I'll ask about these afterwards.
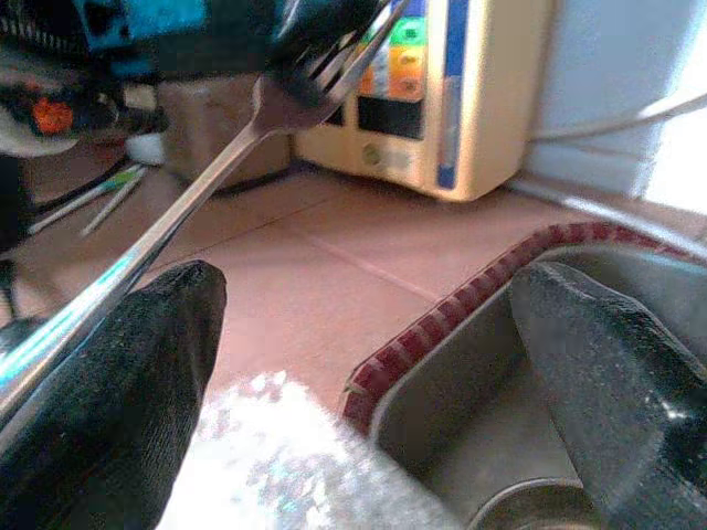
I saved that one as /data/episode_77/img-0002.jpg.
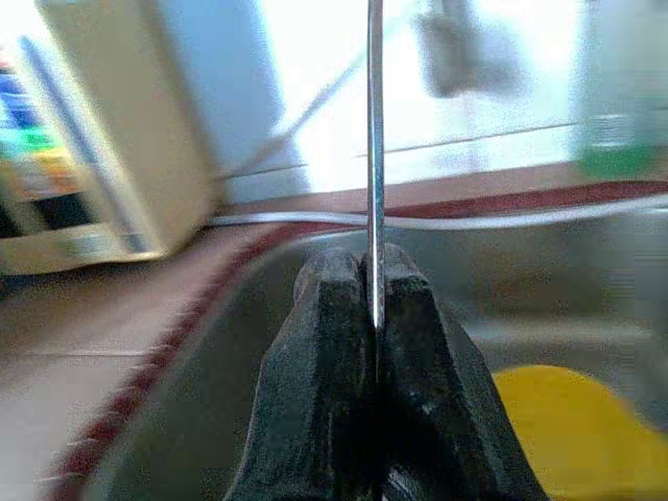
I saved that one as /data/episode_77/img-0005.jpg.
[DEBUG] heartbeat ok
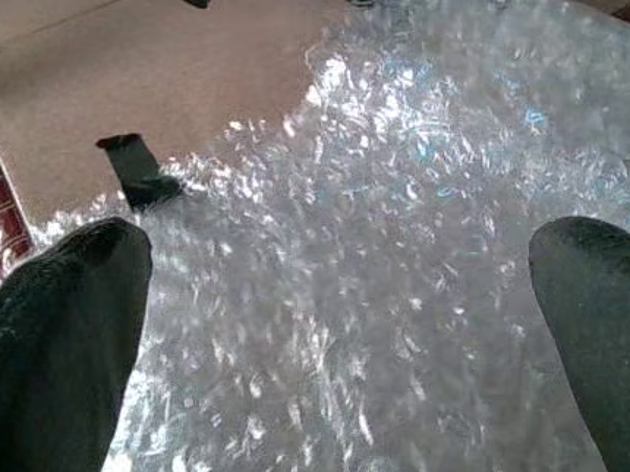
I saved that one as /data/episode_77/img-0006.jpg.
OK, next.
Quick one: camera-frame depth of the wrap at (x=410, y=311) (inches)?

About 4.4 inches

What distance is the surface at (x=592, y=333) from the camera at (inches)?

About 3.2 inches

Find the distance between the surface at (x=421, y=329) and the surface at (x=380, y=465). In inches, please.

About 1.0 inches

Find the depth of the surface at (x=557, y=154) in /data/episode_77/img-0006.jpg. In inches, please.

About 4.9 inches

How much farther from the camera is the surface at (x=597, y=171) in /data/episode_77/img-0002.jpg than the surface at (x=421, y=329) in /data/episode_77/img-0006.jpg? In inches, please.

12.5 inches

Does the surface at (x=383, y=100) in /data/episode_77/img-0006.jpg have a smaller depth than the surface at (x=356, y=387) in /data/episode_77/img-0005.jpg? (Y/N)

N

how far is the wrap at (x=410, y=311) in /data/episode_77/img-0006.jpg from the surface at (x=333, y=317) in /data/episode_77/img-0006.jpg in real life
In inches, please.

About 0.6 inches

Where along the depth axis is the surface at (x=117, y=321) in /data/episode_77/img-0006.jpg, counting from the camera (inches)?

About 3.3 inches

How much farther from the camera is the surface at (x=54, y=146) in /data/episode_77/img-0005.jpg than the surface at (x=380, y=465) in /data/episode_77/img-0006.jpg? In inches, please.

9.6 inches

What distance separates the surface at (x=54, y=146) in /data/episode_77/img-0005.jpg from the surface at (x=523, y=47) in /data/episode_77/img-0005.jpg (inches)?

About 16.1 inches

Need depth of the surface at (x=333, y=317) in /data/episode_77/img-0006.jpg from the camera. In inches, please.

About 4.5 inches

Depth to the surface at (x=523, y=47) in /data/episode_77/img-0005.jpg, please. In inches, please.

About 14.7 inches

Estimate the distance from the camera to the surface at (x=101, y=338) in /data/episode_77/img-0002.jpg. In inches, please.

About 2.5 inches

